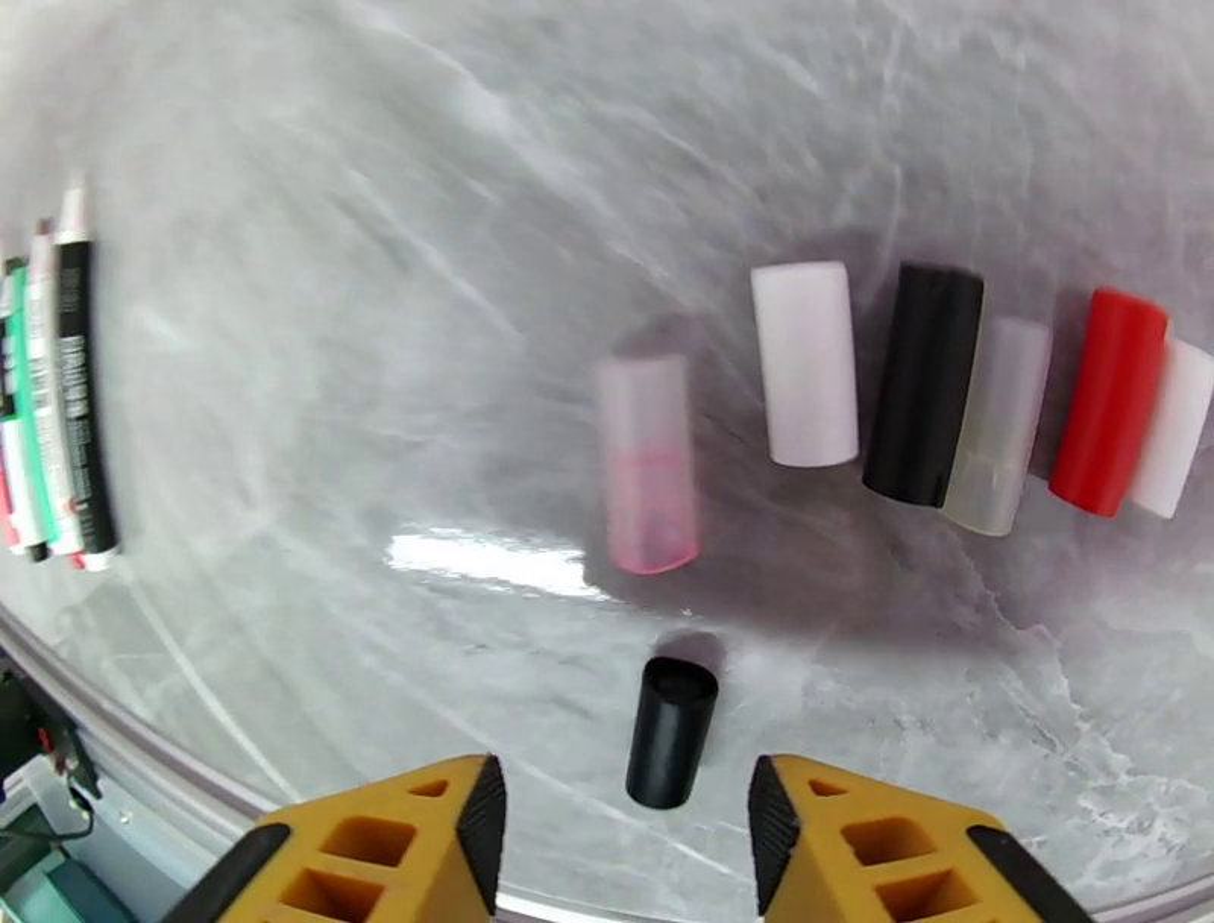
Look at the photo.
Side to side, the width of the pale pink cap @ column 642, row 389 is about 0.015 meters.
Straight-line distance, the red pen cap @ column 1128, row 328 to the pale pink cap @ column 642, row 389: 0.086 meters.
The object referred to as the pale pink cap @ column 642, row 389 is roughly 0.036 meters long.
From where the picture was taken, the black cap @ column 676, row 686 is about 0.119 meters away.
